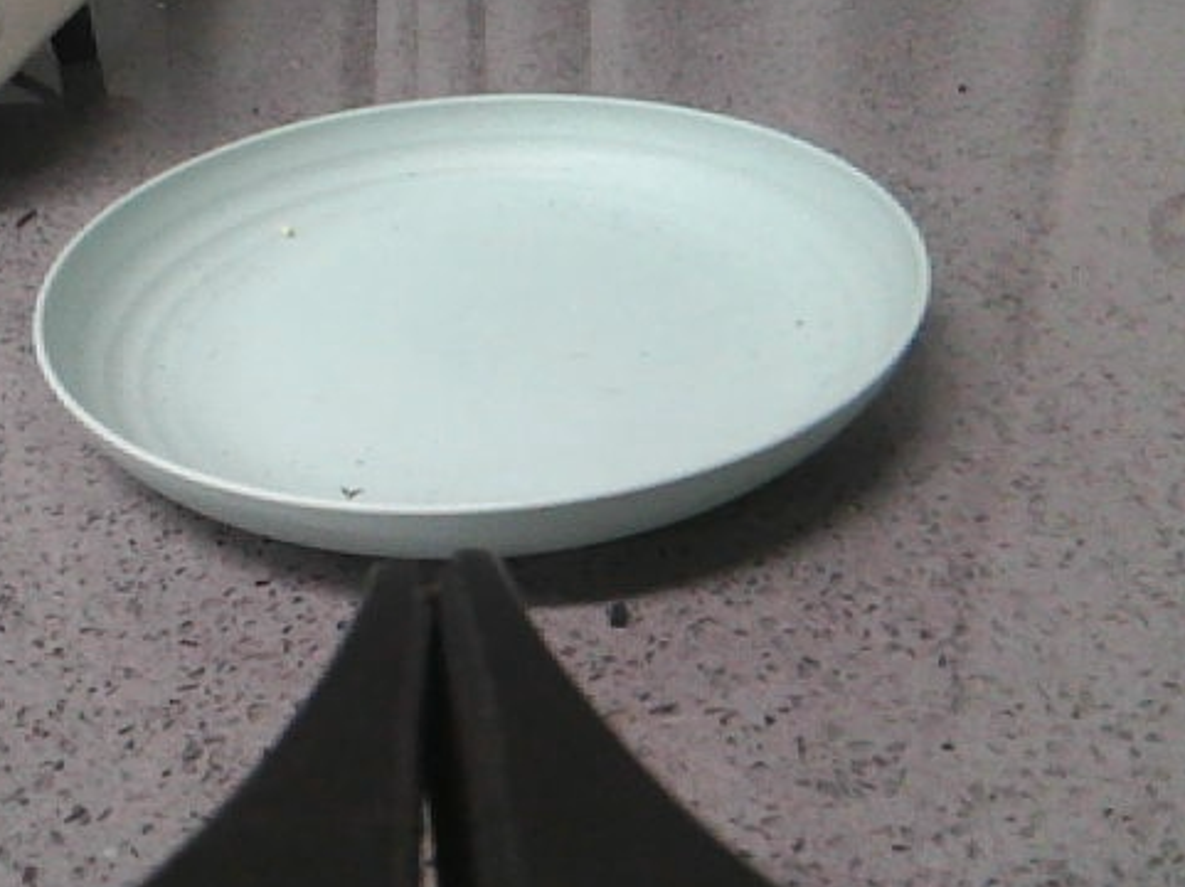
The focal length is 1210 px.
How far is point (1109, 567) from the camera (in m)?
0.217
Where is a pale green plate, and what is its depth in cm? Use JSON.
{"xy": [513, 321], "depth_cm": 29.9}
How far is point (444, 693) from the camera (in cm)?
8.8
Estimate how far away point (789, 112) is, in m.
0.422
